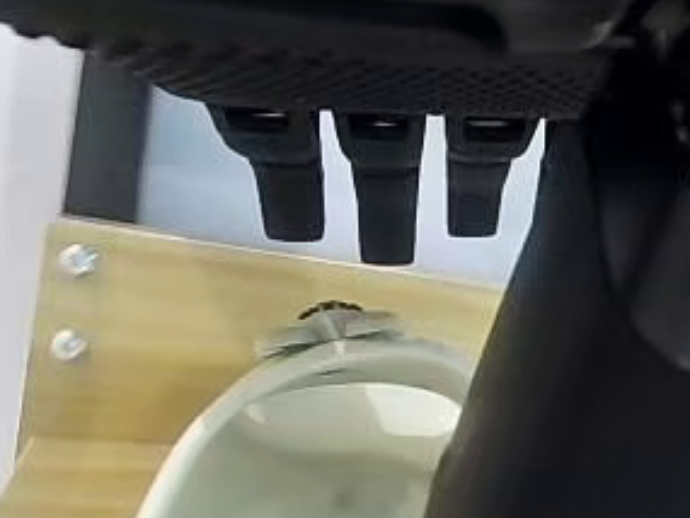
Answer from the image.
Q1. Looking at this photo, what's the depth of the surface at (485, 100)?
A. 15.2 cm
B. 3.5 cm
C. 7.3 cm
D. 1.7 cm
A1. C. 7.3 cm

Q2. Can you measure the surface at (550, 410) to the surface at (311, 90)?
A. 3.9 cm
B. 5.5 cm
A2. A. 3.9 cm

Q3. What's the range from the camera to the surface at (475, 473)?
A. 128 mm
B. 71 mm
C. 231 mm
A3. B. 71 mm

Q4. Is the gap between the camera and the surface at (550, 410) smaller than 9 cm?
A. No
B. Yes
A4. B. Yes

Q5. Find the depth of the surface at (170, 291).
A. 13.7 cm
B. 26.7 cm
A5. B. 26.7 cm

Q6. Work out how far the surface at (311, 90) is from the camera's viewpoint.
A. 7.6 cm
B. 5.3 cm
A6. A. 7.6 cm

